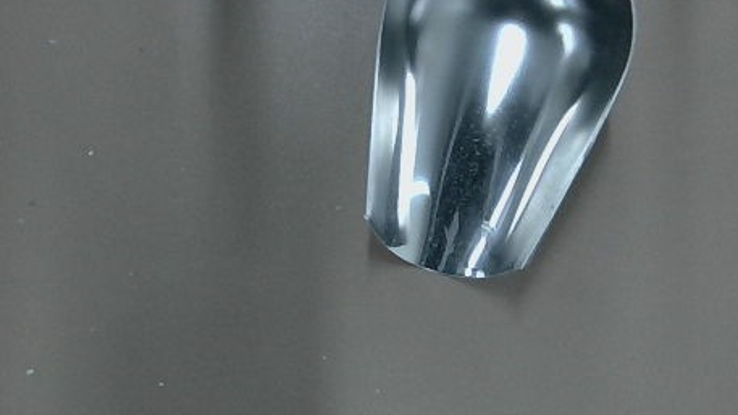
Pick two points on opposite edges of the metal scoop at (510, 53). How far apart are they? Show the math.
Real size ≈ 9.6 cm
Edges: (380, 37), (625, 68)
Size in the image = √((625 - 380)² + (68 - 37)²) = 247 px
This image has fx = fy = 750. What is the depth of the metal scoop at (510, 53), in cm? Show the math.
Depth = focal length · real size / size in the image = 750 · 9.6 / 247 = 29.1 cm
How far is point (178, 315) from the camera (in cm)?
31.9
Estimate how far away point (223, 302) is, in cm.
32.0
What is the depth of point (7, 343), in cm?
31.8
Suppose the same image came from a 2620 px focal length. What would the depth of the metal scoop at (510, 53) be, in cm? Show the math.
Depth = focal length · real size / size in the image = 2620 · 9.6 / 247 = 101.8 cm
